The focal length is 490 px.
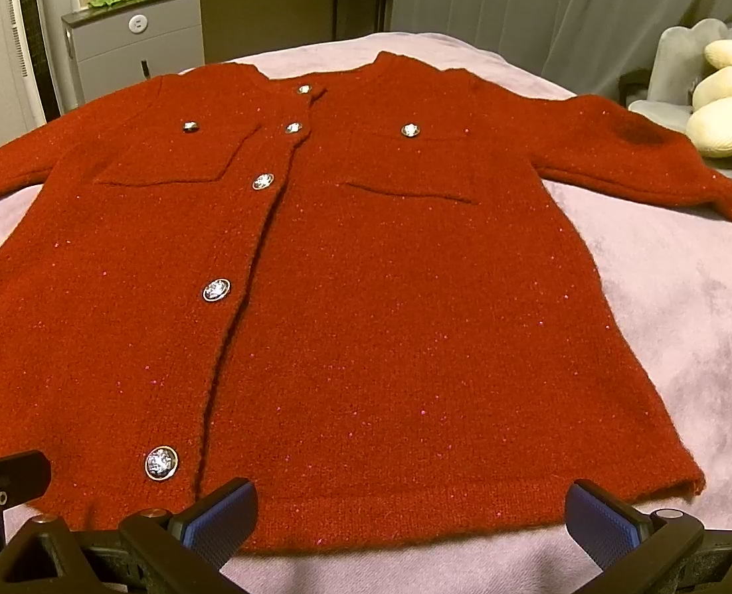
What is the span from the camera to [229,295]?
0.286 metres

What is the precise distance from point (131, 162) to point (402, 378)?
318 mm

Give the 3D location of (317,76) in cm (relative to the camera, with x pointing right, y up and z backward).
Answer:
(-6.3, 27.3, -56.8)

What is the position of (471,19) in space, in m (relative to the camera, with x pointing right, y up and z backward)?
(0.323, 0.938, -1.444)

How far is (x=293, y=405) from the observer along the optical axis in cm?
24.2

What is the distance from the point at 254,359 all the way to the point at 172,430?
2.32 inches

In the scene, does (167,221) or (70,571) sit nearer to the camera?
(70,571)

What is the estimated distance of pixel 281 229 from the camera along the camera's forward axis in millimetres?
336

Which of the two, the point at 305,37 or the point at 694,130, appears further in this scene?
the point at 305,37

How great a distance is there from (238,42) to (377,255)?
1914mm

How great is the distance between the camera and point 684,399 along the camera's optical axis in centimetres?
25.1

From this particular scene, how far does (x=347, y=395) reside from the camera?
246 millimetres

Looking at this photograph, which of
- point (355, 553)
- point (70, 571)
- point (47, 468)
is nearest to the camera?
point (70, 571)

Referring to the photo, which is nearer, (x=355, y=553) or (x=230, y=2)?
(x=355, y=553)

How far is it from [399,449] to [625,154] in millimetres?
416

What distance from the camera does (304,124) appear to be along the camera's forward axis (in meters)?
0.460

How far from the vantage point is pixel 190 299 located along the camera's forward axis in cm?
28.7

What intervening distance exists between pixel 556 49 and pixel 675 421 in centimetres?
134.2

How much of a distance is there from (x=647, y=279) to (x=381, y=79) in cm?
37.6

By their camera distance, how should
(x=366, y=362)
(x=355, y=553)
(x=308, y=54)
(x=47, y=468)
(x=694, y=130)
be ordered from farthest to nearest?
1. (x=694, y=130)
2. (x=308, y=54)
3. (x=366, y=362)
4. (x=355, y=553)
5. (x=47, y=468)

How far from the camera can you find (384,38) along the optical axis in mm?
742

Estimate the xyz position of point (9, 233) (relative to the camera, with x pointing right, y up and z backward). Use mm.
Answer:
(-320, 69, -359)

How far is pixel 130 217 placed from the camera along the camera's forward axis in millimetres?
348
